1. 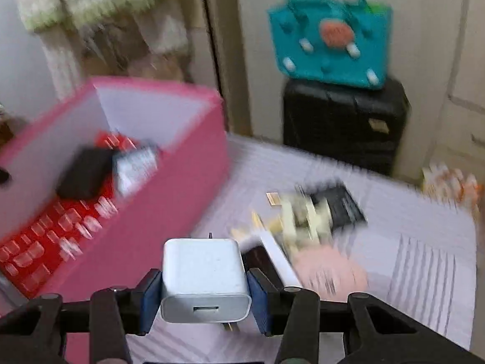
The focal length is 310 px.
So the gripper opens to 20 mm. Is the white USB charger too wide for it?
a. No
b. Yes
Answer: b. Yes
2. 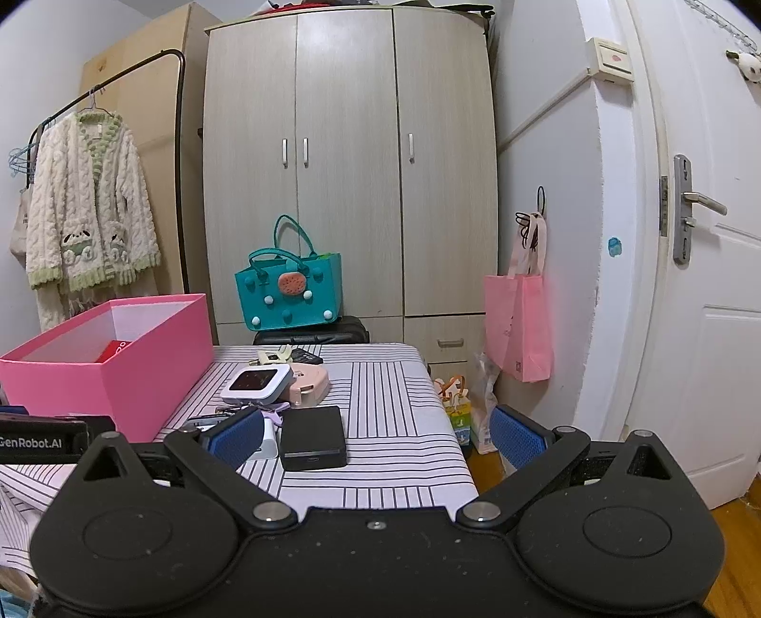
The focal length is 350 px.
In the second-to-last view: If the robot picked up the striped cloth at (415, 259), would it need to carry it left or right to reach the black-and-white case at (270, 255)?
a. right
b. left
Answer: b. left
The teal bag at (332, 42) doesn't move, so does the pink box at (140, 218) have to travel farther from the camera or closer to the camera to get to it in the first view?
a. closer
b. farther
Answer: b. farther
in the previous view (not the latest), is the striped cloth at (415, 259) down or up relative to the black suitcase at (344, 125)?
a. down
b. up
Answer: a. down
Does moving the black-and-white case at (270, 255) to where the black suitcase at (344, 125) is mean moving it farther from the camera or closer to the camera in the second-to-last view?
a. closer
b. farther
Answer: b. farther
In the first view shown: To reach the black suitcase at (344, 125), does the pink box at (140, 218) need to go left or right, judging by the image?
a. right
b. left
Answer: a. right
